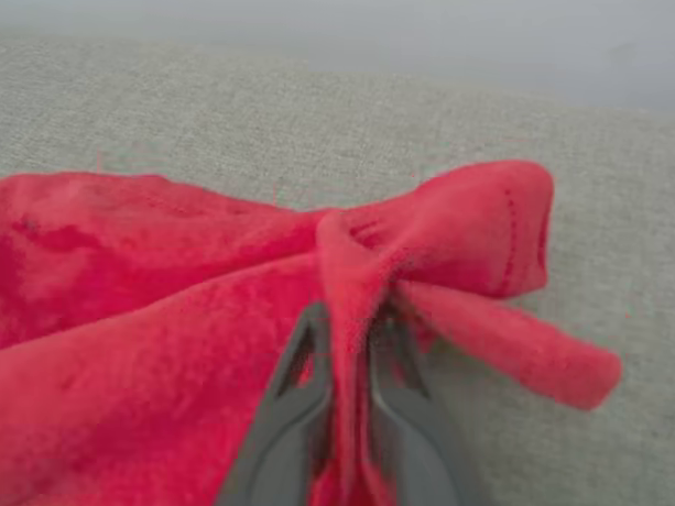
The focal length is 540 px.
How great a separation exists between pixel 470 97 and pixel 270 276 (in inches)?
5.39

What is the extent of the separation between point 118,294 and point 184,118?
0.320 feet

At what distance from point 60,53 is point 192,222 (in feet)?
0.54

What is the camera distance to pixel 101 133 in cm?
21.4

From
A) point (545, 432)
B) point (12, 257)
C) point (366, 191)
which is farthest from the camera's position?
point (366, 191)

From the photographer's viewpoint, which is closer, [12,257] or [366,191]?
[12,257]

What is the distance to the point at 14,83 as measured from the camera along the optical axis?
24.1 centimetres

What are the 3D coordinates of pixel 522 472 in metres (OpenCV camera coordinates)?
(0.045, 0.053, 0.127)

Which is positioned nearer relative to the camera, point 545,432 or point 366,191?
point 545,432

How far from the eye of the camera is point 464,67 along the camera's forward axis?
394 millimetres

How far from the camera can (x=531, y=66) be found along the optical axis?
1.244ft

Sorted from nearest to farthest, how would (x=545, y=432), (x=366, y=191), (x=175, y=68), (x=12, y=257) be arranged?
(x=545, y=432) → (x=12, y=257) → (x=366, y=191) → (x=175, y=68)

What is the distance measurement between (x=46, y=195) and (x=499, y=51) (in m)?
0.32

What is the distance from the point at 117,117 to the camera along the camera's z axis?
221mm

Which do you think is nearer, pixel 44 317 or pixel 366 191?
pixel 44 317

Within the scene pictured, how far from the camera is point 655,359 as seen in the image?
144 millimetres

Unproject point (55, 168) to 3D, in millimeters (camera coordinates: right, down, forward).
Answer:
(-105, -31, 200)

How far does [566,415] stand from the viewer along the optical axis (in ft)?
0.44

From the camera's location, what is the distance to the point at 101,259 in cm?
14.8

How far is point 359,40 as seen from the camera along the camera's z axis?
0.40 metres

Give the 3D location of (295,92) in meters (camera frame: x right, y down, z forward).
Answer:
(-0.018, -0.067, 0.229)

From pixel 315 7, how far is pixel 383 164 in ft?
0.80

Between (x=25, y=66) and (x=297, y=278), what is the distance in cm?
20.3
